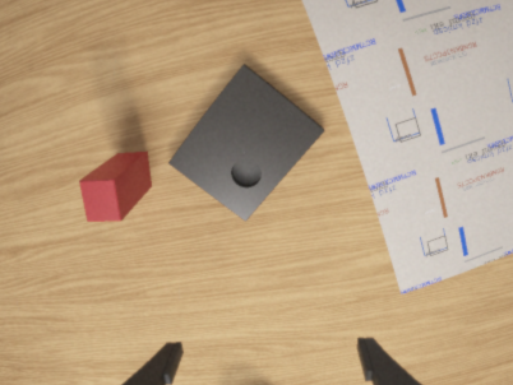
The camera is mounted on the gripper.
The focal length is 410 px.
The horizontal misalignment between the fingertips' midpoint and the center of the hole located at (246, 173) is 28 mm.
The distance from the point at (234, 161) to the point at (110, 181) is 95 mm.
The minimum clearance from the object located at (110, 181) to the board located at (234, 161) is 19 mm.
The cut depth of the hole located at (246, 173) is 8 mm.
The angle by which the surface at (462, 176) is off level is 0 degrees.
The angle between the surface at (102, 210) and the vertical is 90 degrees.
